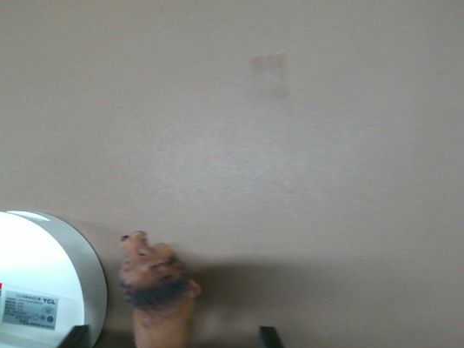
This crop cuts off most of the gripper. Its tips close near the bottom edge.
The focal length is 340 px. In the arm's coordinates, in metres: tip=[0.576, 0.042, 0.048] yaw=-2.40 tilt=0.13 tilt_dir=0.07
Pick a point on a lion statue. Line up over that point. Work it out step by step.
Lion statue: at (160, 316)
Where the gripper would land: (177, 330)
Gap right in the image ≈ -0.007 m
Gap up in the image ≈ 0.010 m
Image right, in the arm's axes = (cos(yaw), sin(yaw)) = (cos(-2.40), sin(-2.40)) = (-0.737, -0.675)
Image up, in the arm's axes = (-sin(yaw), cos(yaw)) = (0.675, -0.737)
Move = gap right * image right + gap up * image up = -0.007 * (-0.737, -0.675) + 0.010 * (0.675, -0.737) = (0.012, -0.003) m
New position = tip + move = (0.576, 0.042) + (0.012, -0.003) = (0.588, 0.039) m
Distance to move = sqrt(0.012^2 + (-0.003)^2) = 0.012 m
Lined up before the move (within 0.02 m)? 0.012 < 0.02, so yes
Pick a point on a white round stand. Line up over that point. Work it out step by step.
White round stand: at (3, 293)
Where the gripper would land: (177, 330)
Gap right in the image ≈ -0.113 m
Gap up in the image ≈ 0.013 m
Image right, in the arm's axes = (cos(yaw), sin(yaw)) = (cos(-2.40), sin(-2.40)) = (-0.737, -0.675)
Image up, in the arm's axes = (-sin(yaw), cos(yaw)) = (0.675, -0.737)
Move = gap right * image right + gap up * image up = -0.113 * (-0.737, -0.675) + 0.013 * (0.675, -0.737) = (0.092, 0.067) m
New position = tip + move = (0.576, 0.042) + (0.092, 0.067) = (0.668, 0.109) m
Distance to move = sqrt(0.092^2 + 0.067^2) = 0.114 m
Lined up before the move (within 0.02 m)? 0.114 >= 0.02, so no
